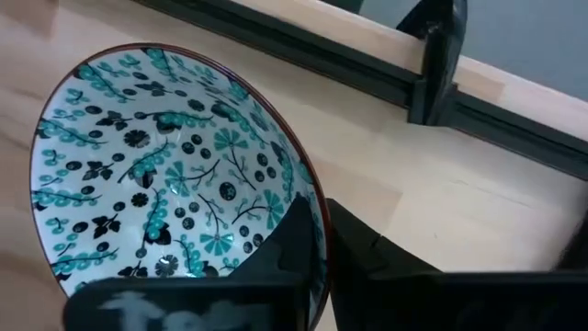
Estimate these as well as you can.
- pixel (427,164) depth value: 202 mm
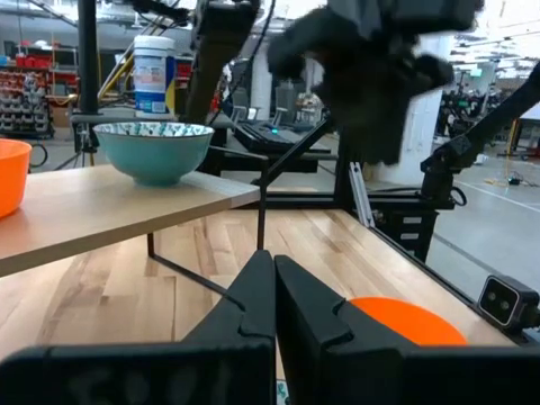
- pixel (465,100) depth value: 3823 mm
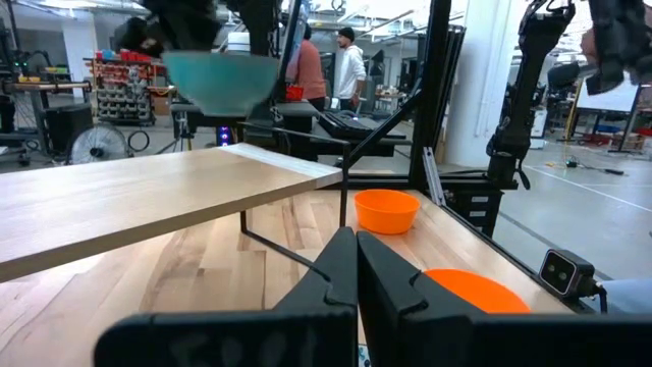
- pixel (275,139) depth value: 740 mm
